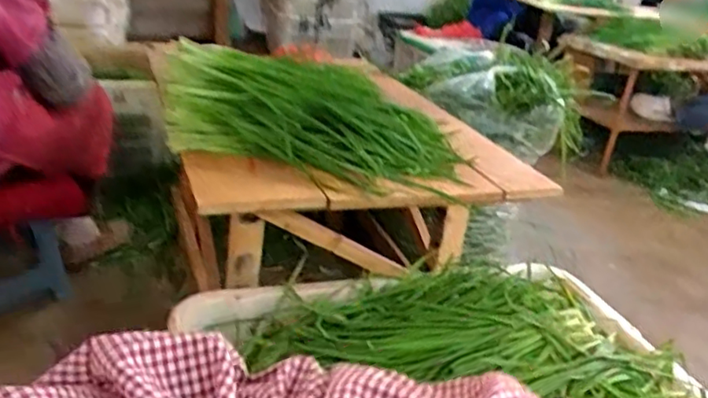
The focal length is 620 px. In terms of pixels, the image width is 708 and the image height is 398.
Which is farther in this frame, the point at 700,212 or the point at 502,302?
the point at 700,212

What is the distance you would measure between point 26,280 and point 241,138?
720mm

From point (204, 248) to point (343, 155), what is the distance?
81.5 centimetres

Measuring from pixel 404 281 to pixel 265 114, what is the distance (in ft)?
1.189

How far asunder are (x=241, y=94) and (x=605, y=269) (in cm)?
126.8

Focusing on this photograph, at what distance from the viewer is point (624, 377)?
79.2cm

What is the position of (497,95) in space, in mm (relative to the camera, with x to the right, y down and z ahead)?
(344, -248, 1485)

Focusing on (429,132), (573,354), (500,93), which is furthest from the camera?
(500,93)

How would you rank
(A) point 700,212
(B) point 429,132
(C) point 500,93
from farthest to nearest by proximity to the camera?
(A) point 700,212 → (C) point 500,93 → (B) point 429,132

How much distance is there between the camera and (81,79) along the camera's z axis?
1232 mm

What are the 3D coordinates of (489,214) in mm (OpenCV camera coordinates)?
(353, 40, 1615)

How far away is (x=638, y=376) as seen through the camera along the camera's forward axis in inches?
31.50

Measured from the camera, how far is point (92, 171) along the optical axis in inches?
54.39

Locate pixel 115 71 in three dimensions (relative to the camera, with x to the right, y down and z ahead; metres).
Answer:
(-0.807, -0.432, 2.098)

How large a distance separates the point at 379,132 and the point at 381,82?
23.00 inches

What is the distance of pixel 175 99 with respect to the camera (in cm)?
104.6

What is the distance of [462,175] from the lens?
105.4 centimetres

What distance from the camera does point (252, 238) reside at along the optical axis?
3.629 ft

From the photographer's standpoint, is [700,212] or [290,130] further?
[700,212]

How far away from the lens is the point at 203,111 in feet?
3.372

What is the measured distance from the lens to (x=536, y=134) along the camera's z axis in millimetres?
1555

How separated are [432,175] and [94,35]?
1978 millimetres
